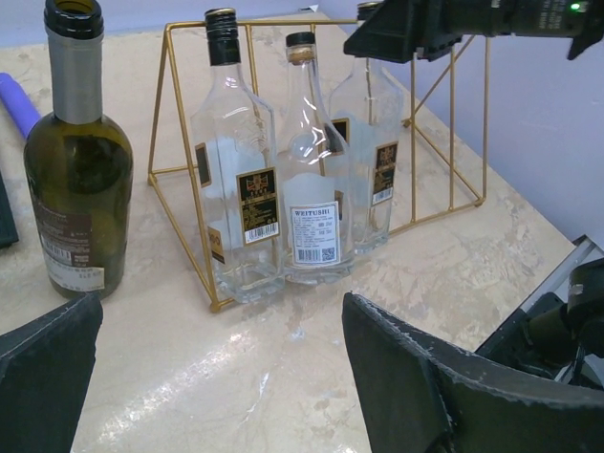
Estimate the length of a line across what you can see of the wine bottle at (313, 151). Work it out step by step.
True size: about 25.0 cm
Edges: (306, 33), (321, 282)
Size in pixels = sqrt((321 - 306)^2 + (282 - 33)^2) = 249 px
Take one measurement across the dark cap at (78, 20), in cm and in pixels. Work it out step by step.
True size: about 2.8 cm
Edges: (44, 20), (102, 20)
Size in pixels = 102 - 44 = 58 px
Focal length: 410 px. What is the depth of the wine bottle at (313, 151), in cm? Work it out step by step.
Distance from the camera = focal length * true size / size in pixels = 410 * 25.0 / 249 = 41.2 cm
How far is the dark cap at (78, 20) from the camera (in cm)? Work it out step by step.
Distance from the camera = focal length * true size / size in pixels = 410 * 2.8 / 58 = 19.8 cm
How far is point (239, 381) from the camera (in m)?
0.414
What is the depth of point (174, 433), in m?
0.372
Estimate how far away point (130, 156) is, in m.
0.298
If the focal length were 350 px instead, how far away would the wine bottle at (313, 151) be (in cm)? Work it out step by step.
Distance from the camera = focal length * true size / size in pixels = 350 * 25.0 / 249 = 35.1 cm
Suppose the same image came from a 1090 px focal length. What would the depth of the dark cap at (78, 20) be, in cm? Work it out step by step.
Distance from the camera = focal length * true size / size in pixels = 1090 * 2.8 / 58 = 52.6 cm
